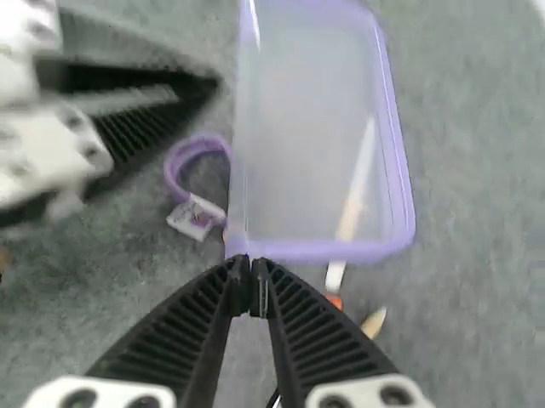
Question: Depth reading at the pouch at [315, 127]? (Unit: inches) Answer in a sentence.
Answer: I'd say 12.1 inches.

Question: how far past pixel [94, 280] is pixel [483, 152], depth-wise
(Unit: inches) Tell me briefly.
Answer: Roughly 3.3 inches farther from the camera.

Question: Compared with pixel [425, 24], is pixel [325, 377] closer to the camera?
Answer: Yep

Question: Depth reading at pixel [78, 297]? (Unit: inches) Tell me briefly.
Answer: Roughly 9.9 inches from the viewpoint.

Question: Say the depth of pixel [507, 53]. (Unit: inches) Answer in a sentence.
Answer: That's 14.4 inches.

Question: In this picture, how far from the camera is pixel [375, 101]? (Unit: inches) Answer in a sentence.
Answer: The camera is 12.7 inches from pixel [375, 101].

